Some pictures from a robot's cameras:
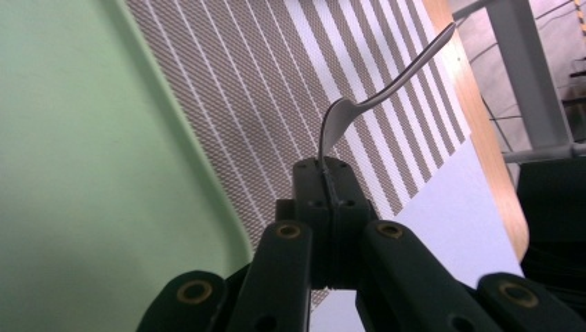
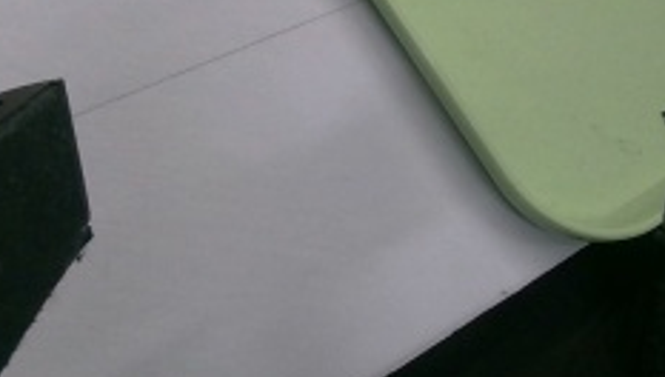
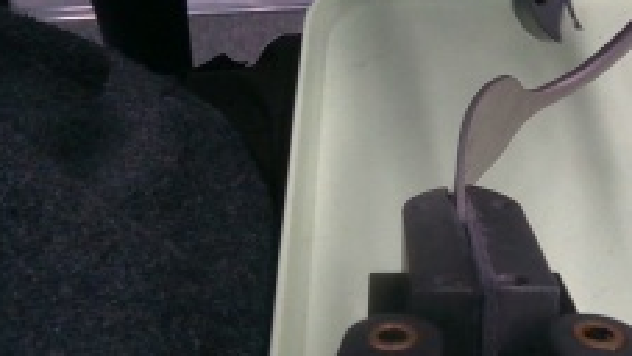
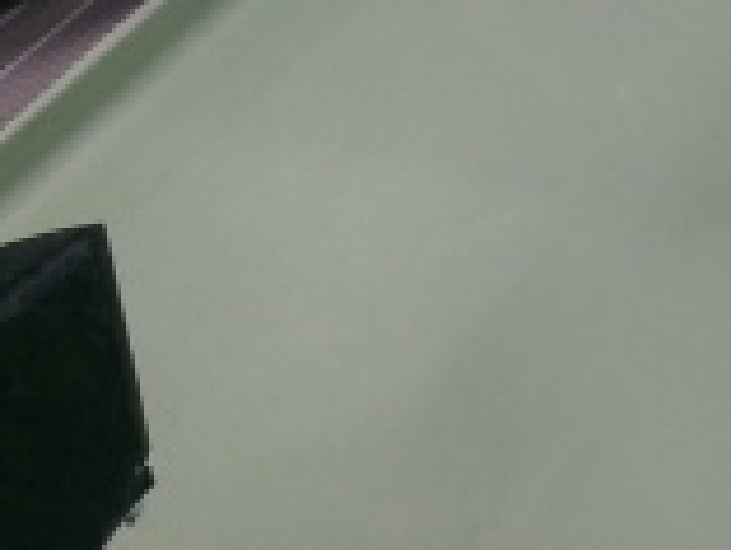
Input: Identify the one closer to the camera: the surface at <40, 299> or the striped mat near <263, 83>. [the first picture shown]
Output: The surface at <40, 299>.
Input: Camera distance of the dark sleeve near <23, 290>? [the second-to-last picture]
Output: 21.6 cm.
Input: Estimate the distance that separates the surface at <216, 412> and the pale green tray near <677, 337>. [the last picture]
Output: 10.2 cm.
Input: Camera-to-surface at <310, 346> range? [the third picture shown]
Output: 21.6 cm.
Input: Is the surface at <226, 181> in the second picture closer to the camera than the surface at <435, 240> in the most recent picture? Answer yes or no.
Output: Yes.
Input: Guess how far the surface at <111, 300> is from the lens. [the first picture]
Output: 10.8 cm.
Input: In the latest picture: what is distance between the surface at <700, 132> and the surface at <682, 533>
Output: 10.7 cm.
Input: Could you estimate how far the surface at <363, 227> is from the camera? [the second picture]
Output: 18.2 cm.
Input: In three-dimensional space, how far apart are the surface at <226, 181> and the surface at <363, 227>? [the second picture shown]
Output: 4.2 cm.
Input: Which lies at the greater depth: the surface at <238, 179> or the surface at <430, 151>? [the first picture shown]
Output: The surface at <430, 151>.
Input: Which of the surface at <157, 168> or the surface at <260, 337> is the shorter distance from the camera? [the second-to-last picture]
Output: The surface at <260, 337>.
